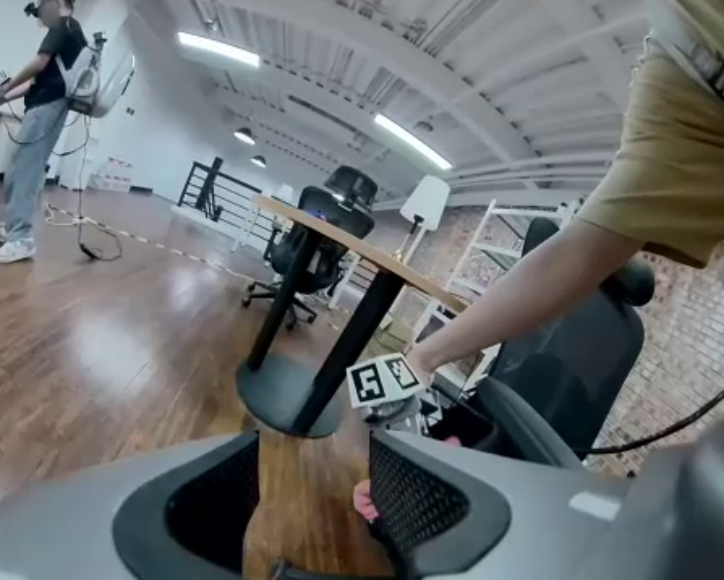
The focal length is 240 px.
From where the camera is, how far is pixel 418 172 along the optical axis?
15.899 feet

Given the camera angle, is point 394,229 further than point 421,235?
Yes

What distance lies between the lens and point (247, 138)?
451.7 cm

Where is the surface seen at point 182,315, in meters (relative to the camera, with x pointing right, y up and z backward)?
(-0.953, -0.120, -1.082)

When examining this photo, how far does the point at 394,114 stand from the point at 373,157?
1401 millimetres

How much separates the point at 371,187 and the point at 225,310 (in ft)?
3.94

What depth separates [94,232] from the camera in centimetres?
123.2

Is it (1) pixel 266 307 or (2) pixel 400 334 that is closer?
(1) pixel 266 307

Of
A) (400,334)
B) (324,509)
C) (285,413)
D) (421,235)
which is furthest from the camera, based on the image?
(421,235)

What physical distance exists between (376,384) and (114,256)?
189.1 centimetres

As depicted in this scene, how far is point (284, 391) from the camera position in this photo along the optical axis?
101.7 centimetres

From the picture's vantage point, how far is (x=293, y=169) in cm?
502.9

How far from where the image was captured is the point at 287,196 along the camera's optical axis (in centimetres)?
325.8

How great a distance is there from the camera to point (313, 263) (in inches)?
66.01

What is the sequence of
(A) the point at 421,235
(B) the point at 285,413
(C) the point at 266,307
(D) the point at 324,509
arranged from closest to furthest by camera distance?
(D) the point at 324,509 < (B) the point at 285,413 < (C) the point at 266,307 < (A) the point at 421,235

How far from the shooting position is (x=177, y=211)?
3.43 m

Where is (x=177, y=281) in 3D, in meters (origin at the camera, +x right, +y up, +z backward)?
(-1.244, 0.087, -1.377)

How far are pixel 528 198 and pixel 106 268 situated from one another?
4246mm

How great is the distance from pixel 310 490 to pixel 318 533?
5.84 inches

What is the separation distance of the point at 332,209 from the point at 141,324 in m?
1.20

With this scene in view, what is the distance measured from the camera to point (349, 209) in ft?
4.83

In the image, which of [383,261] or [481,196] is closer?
[383,261]

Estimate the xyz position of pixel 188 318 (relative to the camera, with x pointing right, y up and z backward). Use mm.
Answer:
(-915, -138, -1090)
